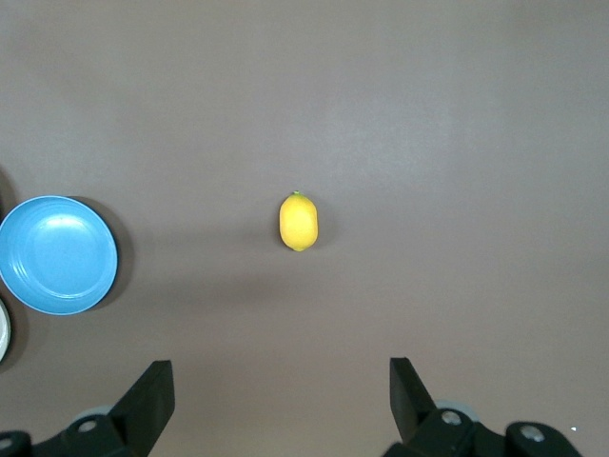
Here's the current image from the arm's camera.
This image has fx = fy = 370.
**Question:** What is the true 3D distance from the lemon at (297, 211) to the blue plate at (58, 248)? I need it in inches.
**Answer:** 16.2

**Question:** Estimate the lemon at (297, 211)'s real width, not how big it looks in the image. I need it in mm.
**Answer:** 56

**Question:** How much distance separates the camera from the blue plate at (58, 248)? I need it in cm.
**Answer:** 61.1

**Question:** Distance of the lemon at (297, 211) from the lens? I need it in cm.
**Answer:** 54.8

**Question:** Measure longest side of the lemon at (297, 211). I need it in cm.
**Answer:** 9.0

